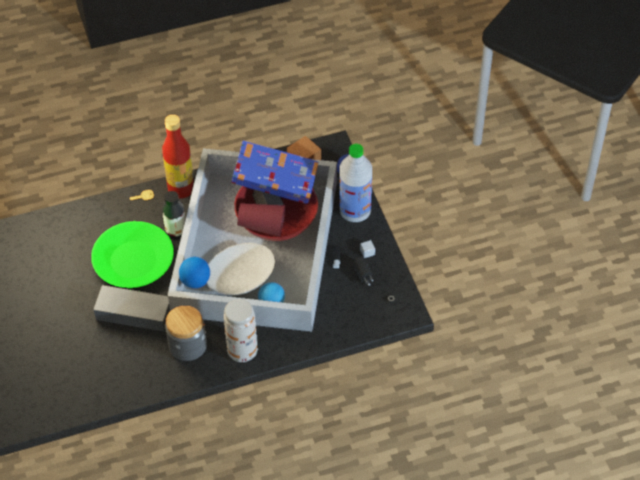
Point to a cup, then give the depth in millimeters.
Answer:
(262, 218), 3124 millimeters

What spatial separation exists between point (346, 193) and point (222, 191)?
0.301 m

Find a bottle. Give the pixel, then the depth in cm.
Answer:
(177, 159), 318.1 cm

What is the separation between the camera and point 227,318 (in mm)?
2920

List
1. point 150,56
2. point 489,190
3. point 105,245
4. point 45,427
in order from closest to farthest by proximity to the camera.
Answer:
point 45,427 → point 105,245 → point 489,190 → point 150,56

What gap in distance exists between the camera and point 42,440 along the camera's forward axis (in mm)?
2943

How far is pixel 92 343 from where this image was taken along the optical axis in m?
3.063

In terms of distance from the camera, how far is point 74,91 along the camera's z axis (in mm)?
4664

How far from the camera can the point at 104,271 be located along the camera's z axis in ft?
10.347

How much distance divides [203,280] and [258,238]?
21.8 centimetres

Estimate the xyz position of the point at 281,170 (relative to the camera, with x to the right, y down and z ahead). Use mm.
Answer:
(-84, -151, 3199)

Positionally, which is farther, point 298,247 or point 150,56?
point 150,56

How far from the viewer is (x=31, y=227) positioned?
3.244 meters

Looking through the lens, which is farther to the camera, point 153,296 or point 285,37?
point 285,37

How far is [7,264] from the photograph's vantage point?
3185 mm

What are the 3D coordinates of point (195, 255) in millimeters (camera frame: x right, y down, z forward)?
(-270, 34, 3192)

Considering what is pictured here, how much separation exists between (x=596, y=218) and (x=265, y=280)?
152.6cm

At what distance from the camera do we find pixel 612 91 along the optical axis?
4031 millimetres

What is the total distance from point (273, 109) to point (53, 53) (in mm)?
757
